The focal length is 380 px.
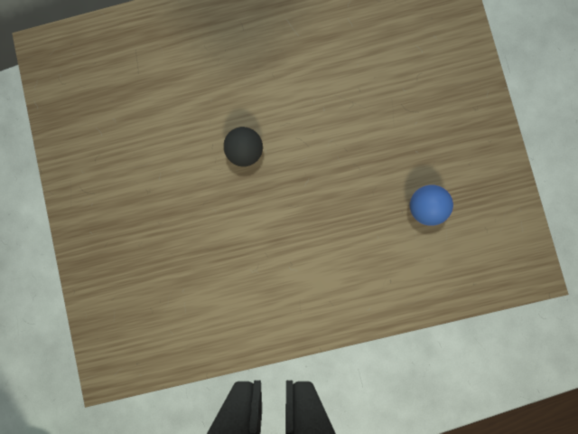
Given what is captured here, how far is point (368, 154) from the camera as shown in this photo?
39.2 cm

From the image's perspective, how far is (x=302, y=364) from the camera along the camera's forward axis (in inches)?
15.05

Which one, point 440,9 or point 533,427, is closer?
point 440,9

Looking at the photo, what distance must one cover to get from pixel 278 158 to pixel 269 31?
0.459 ft

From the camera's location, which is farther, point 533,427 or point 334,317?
point 533,427

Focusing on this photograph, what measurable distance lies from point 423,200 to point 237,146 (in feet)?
0.601

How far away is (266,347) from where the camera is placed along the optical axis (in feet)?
1.262

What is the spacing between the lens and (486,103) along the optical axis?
15.34 inches

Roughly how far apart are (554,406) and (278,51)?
4.036 ft

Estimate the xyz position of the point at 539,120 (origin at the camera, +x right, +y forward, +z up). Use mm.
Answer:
(258, 386, 99)

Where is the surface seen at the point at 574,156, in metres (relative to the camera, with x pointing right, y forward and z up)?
(0.291, 0.382, 0.061)

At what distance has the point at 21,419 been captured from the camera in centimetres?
39.2

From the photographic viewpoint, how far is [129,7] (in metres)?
0.415

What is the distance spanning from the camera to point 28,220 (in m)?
0.406

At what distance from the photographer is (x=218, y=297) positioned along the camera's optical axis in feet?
1.280

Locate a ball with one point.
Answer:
(243, 146)

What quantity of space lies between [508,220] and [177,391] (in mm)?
382
